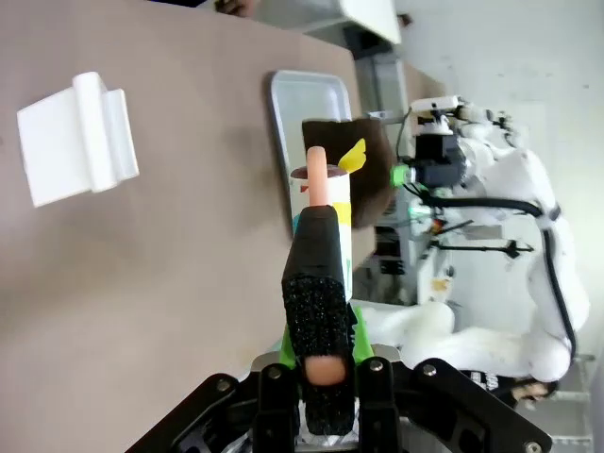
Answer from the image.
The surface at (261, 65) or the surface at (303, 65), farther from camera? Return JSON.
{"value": "surface at (303, 65)"}
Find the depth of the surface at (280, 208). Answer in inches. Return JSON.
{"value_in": 25.1}
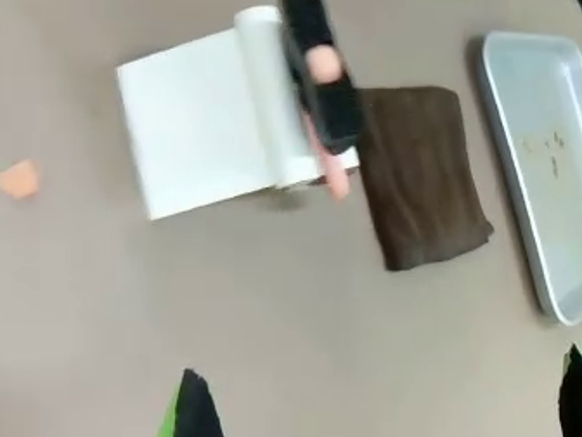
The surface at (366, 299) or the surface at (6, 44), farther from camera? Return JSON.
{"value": "surface at (366, 299)"}
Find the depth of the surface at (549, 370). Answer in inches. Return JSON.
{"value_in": 26.9}
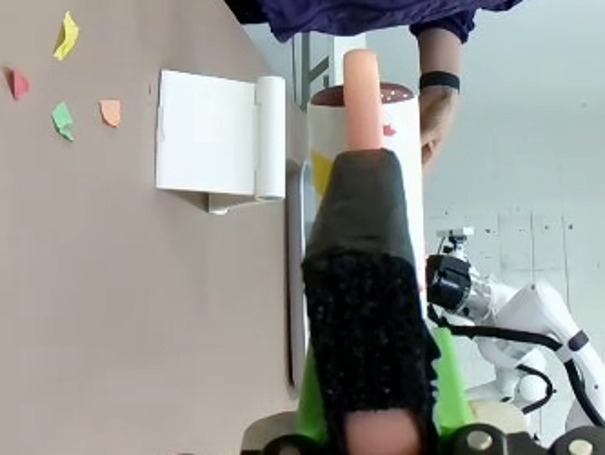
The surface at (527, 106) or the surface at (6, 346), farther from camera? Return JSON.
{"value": "surface at (527, 106)"}
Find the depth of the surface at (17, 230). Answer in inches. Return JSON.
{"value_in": 13.8}
